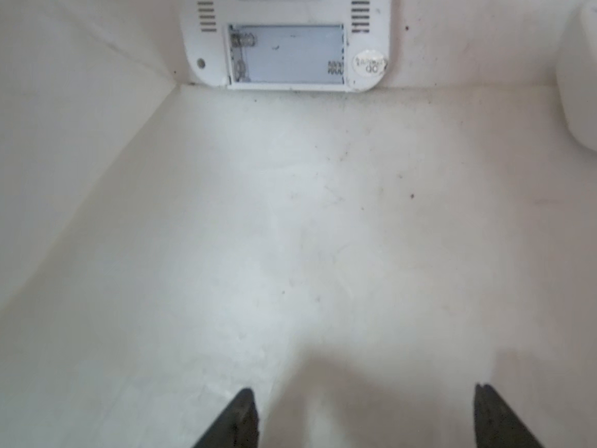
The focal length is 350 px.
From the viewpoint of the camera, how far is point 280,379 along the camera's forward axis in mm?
116

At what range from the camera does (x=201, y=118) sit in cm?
19.1

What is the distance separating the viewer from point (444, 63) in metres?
0.168

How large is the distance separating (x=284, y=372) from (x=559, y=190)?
12.8cm

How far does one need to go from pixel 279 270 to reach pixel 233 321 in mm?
23

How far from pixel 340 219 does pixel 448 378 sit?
0.224ft

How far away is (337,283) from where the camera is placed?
0.129 meters

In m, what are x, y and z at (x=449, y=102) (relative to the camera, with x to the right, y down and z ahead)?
(0.076, -0.058, 0.162)

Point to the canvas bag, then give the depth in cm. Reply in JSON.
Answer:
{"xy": [354, 246], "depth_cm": 13.5}

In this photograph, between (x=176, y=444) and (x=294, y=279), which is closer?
(x=176, y=444)

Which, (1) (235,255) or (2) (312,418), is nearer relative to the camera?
(2) (312,418)

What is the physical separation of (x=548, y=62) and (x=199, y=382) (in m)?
0.203

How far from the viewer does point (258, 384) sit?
117 mm

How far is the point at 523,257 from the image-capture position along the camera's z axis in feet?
0.390

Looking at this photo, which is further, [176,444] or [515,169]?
[515,169]

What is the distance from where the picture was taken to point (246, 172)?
16.7cm

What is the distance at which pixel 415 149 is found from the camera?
154 millimetres

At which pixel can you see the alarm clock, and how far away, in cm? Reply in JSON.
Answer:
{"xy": [287, 11], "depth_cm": 15.9}

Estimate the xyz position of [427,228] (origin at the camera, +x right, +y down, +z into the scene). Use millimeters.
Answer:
(53, 2, 133)
